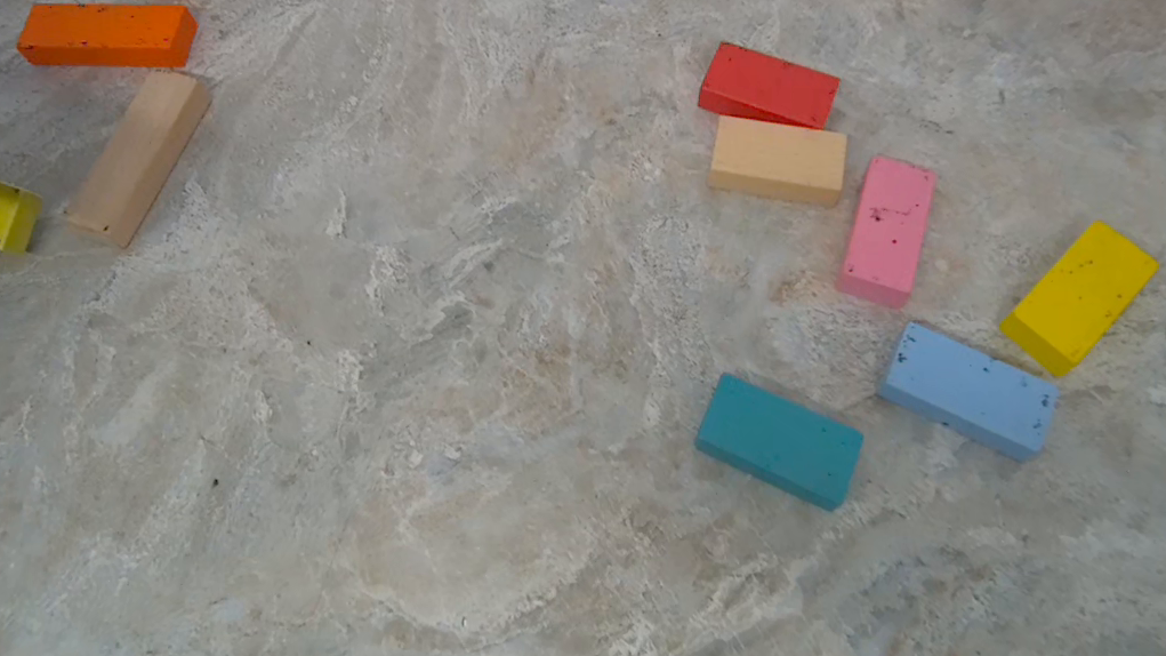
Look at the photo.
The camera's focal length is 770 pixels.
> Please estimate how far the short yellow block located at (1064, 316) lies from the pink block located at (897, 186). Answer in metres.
Just about 0.085 m.
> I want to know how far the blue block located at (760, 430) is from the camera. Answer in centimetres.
It's roughly 30.8 cm from the lens.
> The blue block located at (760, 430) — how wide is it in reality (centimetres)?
Roughly 3.1 cm.
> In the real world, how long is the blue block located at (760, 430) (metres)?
It's about 0.061 m long.
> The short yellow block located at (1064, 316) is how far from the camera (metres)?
0.316 m from the camera.
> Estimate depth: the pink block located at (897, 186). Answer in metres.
0.345 m.
